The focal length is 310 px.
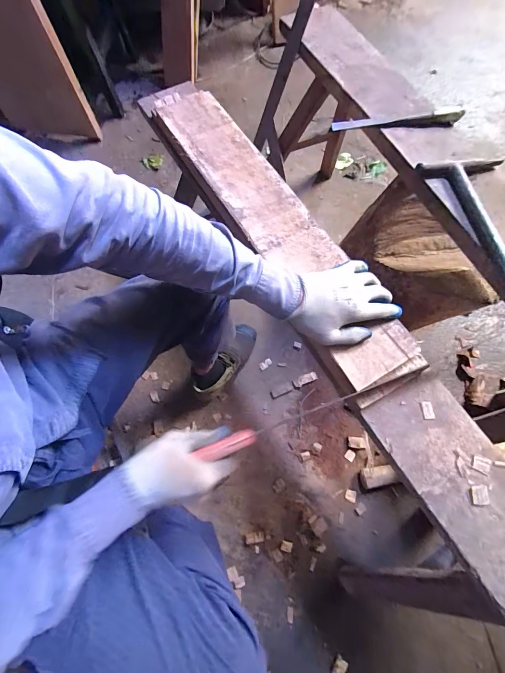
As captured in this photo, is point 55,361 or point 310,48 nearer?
point 55,361

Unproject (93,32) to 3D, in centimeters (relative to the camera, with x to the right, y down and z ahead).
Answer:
(-54.0, -103.1, 90.8)

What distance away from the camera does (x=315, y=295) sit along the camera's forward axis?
1.421 ft

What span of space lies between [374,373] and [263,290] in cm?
19.2

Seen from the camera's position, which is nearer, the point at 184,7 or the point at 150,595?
the point at 150,595

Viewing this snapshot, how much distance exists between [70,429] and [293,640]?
748 millimetres

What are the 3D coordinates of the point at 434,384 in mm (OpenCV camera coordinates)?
(264, 65, 502)

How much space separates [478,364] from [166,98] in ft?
3.654

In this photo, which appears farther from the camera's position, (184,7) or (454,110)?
(184,7)

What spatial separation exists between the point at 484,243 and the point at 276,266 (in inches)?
14.90

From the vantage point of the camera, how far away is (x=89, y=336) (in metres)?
0.466

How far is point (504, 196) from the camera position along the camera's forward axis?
1.979 feet

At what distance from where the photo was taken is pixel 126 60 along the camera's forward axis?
1167mm

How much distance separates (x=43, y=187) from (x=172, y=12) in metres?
1.470

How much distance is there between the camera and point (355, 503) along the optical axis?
0.878m

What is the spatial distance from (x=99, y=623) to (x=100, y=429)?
0.776 ft

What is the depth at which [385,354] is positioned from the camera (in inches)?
18.27

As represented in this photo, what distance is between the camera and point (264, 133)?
0.876 m

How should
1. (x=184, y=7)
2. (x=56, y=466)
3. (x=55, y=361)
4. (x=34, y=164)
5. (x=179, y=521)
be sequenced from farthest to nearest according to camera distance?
(x=184, y=7) > (x=179, y=521) > (x=55, y=361) > (x=56, y=466) > (x=34, y=164)

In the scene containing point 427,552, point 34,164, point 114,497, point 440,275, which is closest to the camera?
point 34,164

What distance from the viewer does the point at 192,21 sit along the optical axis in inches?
44.78

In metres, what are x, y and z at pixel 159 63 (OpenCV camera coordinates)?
(-0.405, -1.187, 1.206)

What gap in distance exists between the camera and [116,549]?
0.456 m
